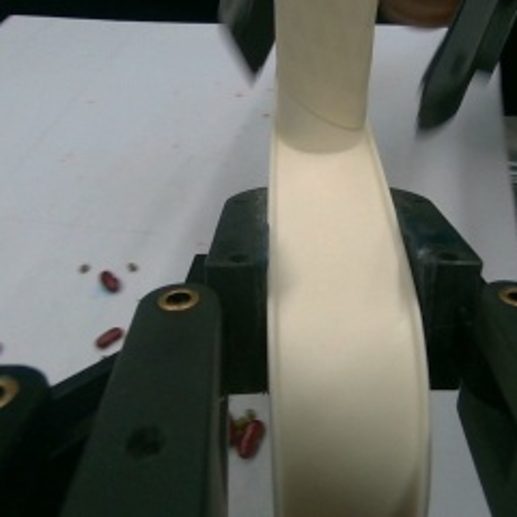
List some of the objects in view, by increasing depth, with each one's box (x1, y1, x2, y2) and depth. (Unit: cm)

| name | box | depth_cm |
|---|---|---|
| red bean | [237, 420, 265, 459] | 20.5 |
| red bean | [95, 327, 125, 349] | 24.4 |
| red bean | [99, 271, 121, 293] | 26.5 |

